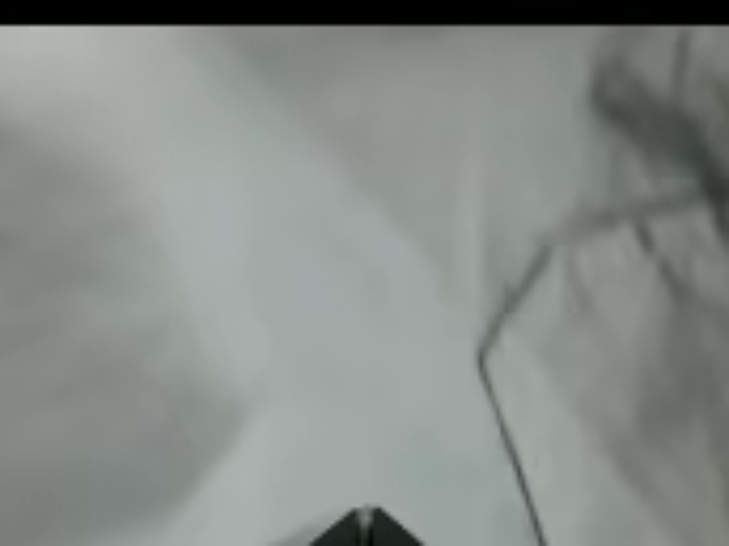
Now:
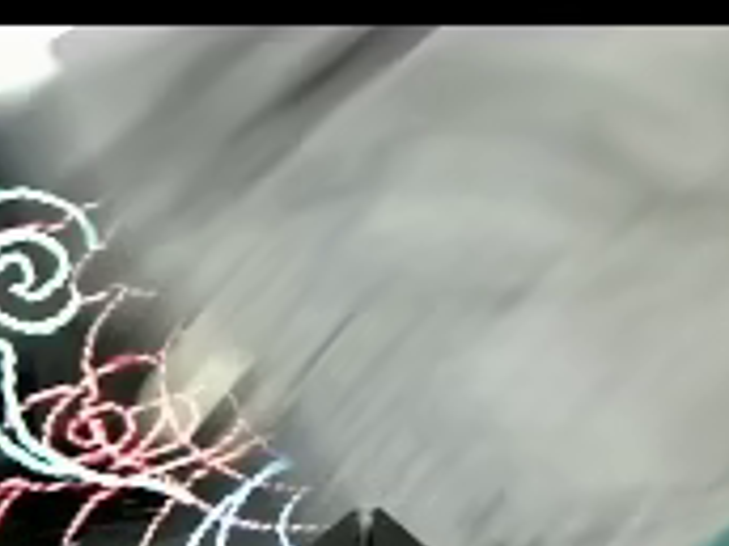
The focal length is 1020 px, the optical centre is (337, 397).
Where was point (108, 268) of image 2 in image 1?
out of view
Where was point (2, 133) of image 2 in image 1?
out of view
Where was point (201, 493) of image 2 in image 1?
out of view
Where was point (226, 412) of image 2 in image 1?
out of view
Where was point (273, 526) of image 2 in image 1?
out of view
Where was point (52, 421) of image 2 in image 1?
out of view
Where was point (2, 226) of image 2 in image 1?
out of view
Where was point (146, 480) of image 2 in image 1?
out of view
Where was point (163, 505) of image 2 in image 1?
out of view
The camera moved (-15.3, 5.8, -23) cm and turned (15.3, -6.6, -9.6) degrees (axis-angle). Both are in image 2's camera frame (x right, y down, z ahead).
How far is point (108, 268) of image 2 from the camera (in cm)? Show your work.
In image 1: out of view, so can't triangulate
Depth by eye ≈ 36.2 cm
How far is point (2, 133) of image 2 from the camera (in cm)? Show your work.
In image 1: out of view, so can't triangulate
Depth by eye ≈ 35.2 cm
